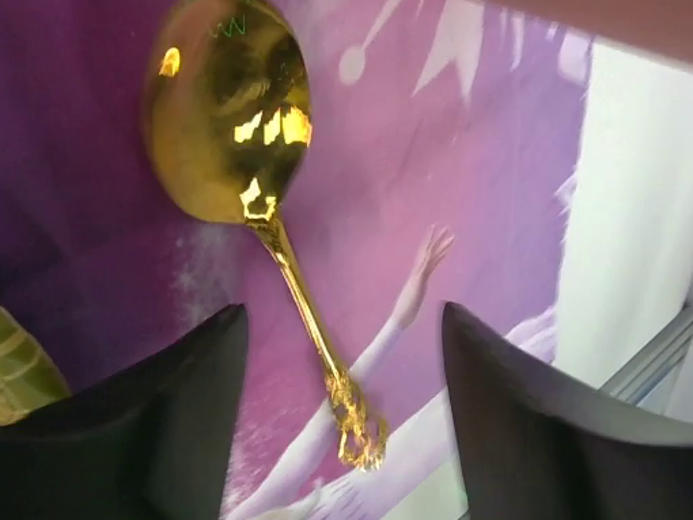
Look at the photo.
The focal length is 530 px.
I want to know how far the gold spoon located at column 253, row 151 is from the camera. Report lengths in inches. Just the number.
4.8
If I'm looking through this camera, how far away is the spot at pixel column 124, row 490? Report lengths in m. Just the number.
0.068
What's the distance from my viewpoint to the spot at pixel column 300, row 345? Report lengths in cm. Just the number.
18.6
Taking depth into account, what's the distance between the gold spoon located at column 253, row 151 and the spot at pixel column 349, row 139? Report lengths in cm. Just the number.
4.4
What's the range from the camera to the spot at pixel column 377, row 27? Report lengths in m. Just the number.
0.145
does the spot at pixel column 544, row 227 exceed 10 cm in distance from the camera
Yes
